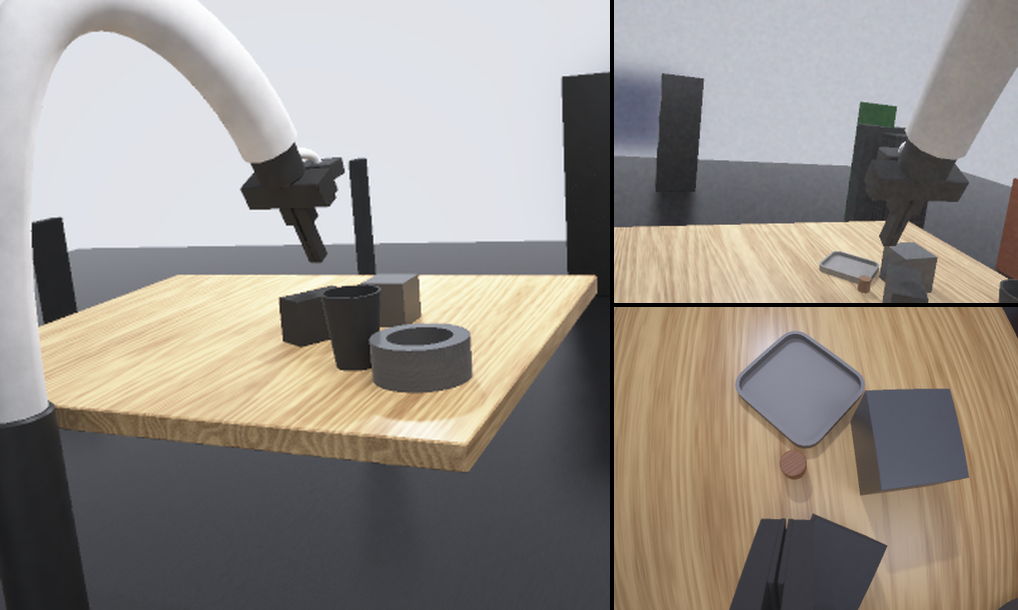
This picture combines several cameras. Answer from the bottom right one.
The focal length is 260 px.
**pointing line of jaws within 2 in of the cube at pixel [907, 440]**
no

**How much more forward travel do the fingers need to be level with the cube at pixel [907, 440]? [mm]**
60 mm

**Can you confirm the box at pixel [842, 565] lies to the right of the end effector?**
yes

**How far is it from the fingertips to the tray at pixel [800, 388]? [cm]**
15.2 cm

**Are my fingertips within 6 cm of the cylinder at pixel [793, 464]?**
no

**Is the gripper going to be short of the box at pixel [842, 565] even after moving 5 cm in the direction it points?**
no

